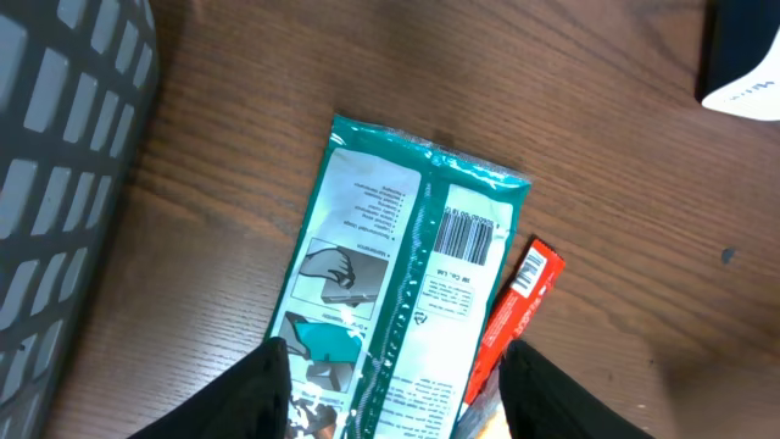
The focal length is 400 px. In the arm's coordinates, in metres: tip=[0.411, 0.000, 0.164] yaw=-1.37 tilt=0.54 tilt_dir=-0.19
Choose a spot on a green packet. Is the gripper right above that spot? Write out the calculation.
Green packet: at (412, 212)
Where the gripper would land: (335, 282)
Error right in the image ≈ 0.048 m
Error up in the image ≈ 0.044 m
Image right, in the arm's axes = (cos(yaw), sin(yaw)) = (cos(-1.37), sin(-1.37)) = (0.199, -0.980)
Image up, in the arm's axes = (-sin(yaw), cos(yaw)) = (0.980, 0.199)
Move = error right × image right + error up × image up = 0.048 × (0.199, -0.980) + 0.044 × (0.980, 0.199) = (0.053, -0.038) m
New position = tip + move = (0.411, 0.000) + (0.053, -0.038) = (0.464, -0.038) m
Length of the move = √(0.053² + (-0.038)²) = 0.065 m
Lined up (within 0.02 m)? 0.065 ≥ 0.02, so no
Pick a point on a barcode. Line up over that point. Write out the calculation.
Barcode: at (464, 238)
Where the gripper would land: (335, 282)
Error right in the image ≈ 0.083 m
Error up in the image ≈ 0.028 m
Image right, in the arm's axes = (cos(yaw), sin(yaw)) = (cos(-1.37), sin(-1.37)) = (0.199, -0.980)
Image up, in the arm's axes = (-sin(yaw), cos(yaw)) = (0.980, 0.199)
Move = error right × image right + error up × image up = 0.083 × (0.199, -0.980) + 0.028 × (0.980, 0.199) = (0.044, -0.076) m
New position = tip + move = (0.411, 0.000) + (0.044, -0.076) = (0.455, -0.076) m
Length of the move = √(0.044² + (-0.076)²) = 0.088 m
Lined up before moving (within 0.02 m)? 0.088 ≥ 0.02, so no
